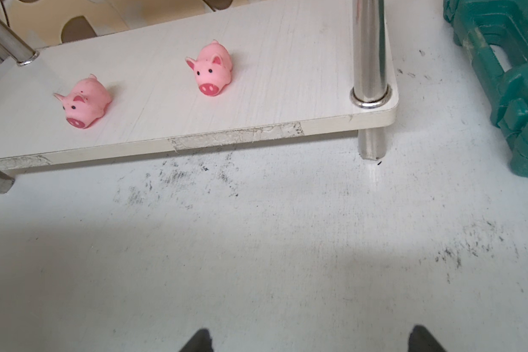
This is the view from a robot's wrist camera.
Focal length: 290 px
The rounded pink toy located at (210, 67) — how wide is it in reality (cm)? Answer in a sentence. That'd be about 3.8 cm.
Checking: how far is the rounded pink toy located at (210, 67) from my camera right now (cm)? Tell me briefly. Roughly 25.4 cm.
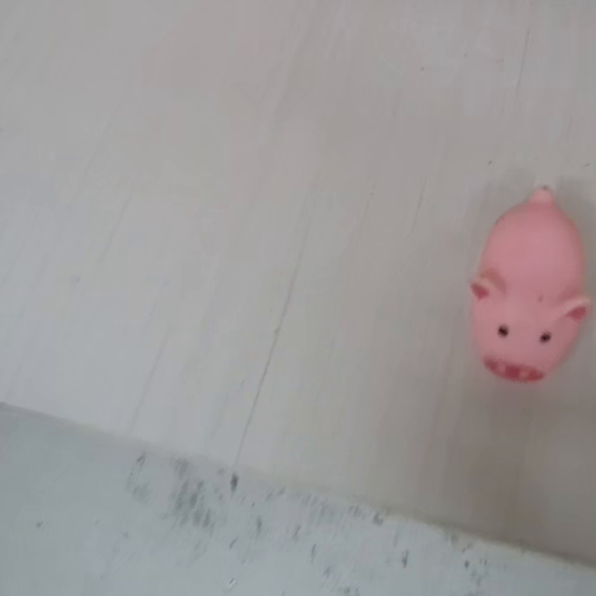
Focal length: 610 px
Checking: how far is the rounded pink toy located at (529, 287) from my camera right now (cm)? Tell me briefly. Roughly 16.6 cm.
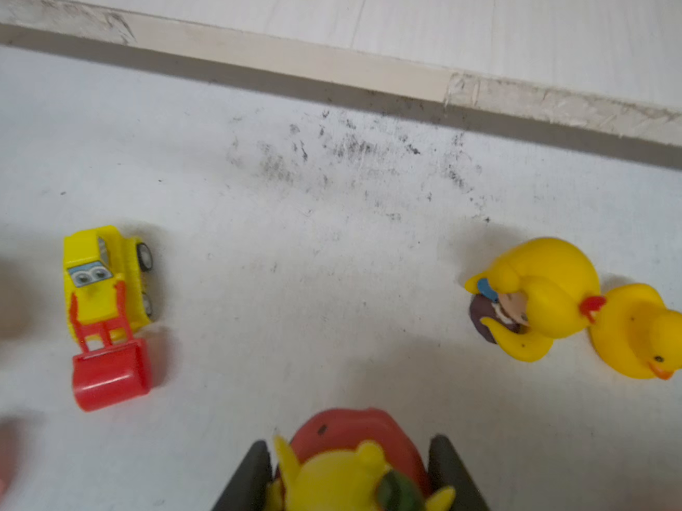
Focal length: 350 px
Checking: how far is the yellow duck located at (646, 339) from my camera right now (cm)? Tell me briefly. Roughly 14.1 cm.
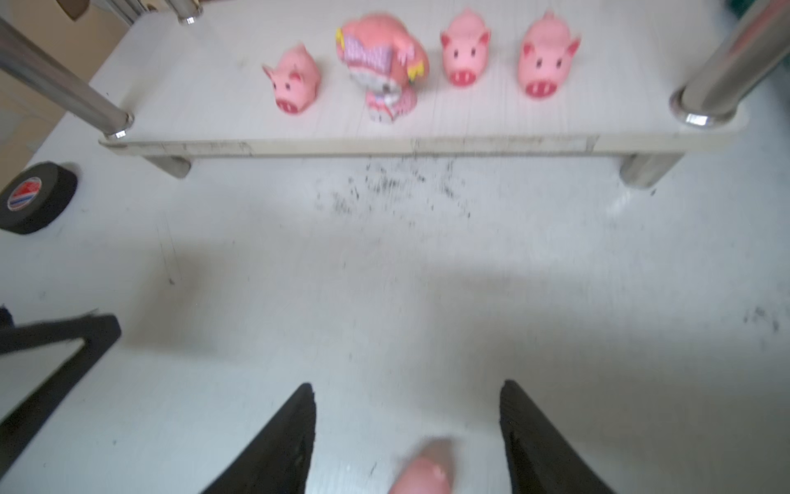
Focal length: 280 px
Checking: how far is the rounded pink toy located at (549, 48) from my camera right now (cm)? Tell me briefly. Roughly 17.7 cm.
